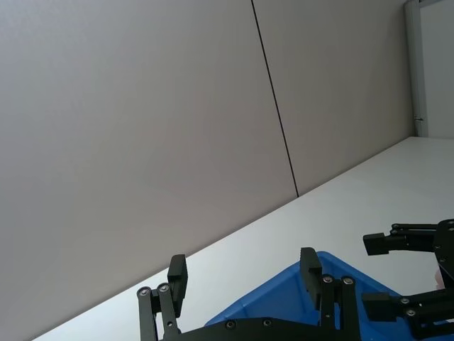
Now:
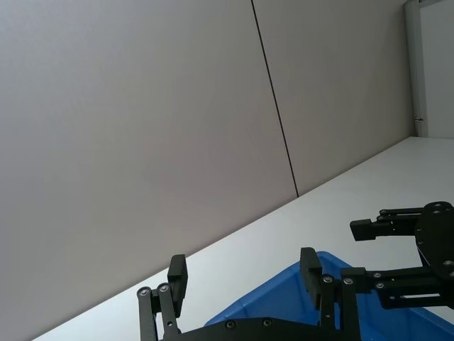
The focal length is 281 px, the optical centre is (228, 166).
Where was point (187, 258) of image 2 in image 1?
[187, 258]
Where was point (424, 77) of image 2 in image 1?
[424, 77]
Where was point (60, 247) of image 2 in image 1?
[60, 247]
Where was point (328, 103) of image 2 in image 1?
[328, 103]
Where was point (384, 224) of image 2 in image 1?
moved
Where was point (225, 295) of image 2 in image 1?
[225, 295]
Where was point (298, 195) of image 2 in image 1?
[298, 195]
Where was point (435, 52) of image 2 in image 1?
[436, 52]
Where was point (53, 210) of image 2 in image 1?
[53, 210]
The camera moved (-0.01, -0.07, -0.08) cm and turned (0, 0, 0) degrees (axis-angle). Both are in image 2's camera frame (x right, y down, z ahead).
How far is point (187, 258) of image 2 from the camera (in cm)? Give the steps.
Same point in image 1: (187, 258)
Lens distortion: small
Without the rotation = (187, 258) rotated by (0, 0, 0) degrees = (187, 258)
Parallax in x = 187 - 187 = 0 px, too small to triangulate
Estimated depth: about 53.9 cm
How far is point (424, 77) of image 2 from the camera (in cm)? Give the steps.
Same point in image 1: (424, 77)
Lens distortion: small
Without the rotation = (424, 77) rotated by (0, 0, 0) degrees = (424, 77)
Parallax in x = 424 - 424 = 0 px, too small to triangulate
Estimated depth: about 71.9 cm
